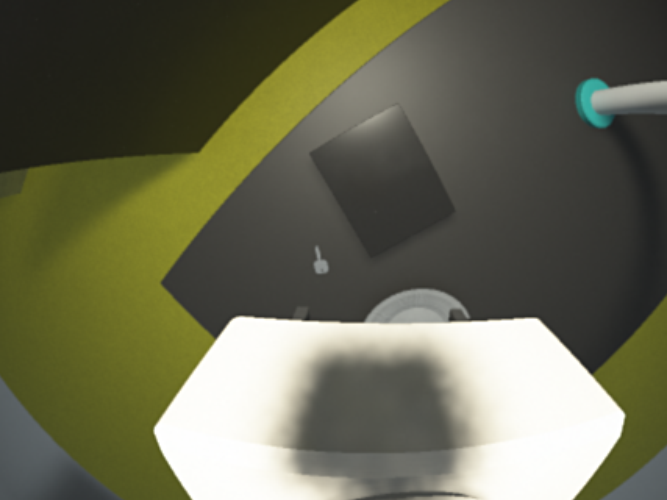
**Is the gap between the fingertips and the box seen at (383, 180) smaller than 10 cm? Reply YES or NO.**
NO

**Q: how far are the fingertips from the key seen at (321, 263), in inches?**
Something like 13.7 in.

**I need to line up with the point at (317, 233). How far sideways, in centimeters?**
8.0 cm left, approximately.

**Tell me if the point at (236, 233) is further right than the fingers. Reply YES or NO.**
NO

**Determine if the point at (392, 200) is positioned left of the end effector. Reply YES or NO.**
NO

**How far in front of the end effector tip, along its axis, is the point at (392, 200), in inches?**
11.7 in more.

